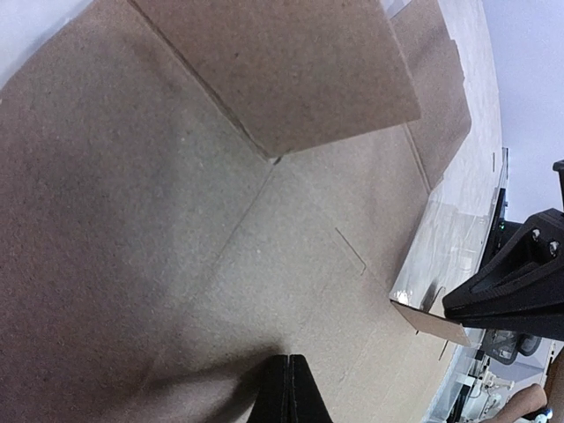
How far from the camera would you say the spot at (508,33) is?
Measured from the camera, the spot at (508,33) is 35.0 cm away.
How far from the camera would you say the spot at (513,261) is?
Measured from the camera, the spot at (513,261) is 13.2 cm away.
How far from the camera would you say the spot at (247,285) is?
Measured from the camera, the spot at (247,285) is 8.3 cm away.
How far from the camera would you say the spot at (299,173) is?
Measured from the camera, the spot at (299,173) is 9.2 cm away.
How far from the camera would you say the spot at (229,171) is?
Measured from the camera, the spot at (229,171) is 7.4 cm away.
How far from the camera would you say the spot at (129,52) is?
Measured from the camera, the spot at (129,52) is 5.0 cm away.
